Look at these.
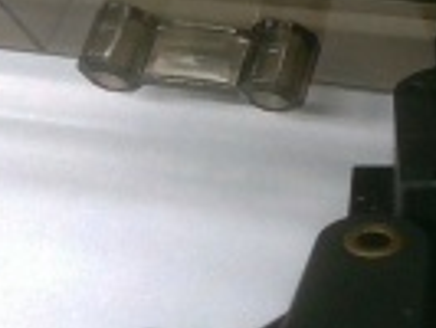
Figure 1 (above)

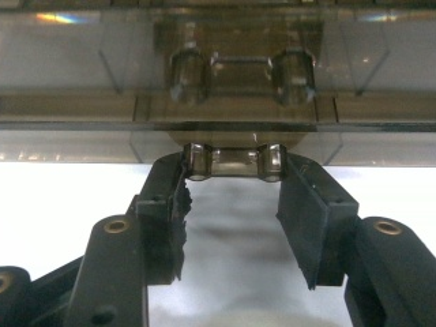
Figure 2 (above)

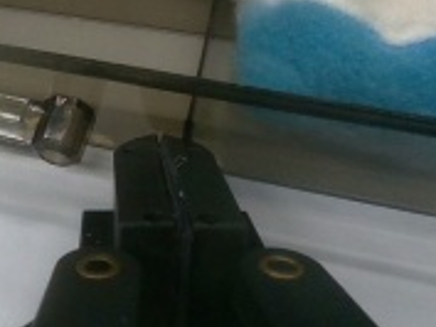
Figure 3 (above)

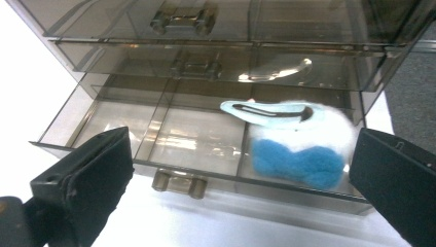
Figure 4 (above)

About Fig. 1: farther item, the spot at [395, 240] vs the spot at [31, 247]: the spot at [31, 247]
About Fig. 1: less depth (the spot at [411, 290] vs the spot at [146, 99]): the spot at [411, 290]
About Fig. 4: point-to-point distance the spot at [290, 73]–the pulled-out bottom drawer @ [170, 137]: 10 cm
